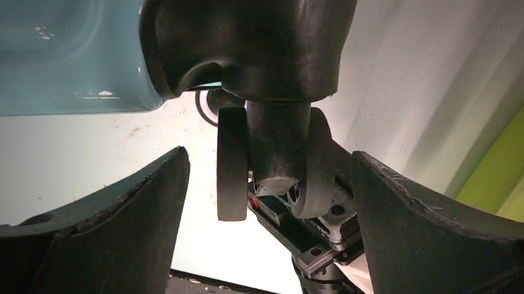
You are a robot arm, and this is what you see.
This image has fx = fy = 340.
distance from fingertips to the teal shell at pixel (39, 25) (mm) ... 95
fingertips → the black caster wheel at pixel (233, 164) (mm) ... 17
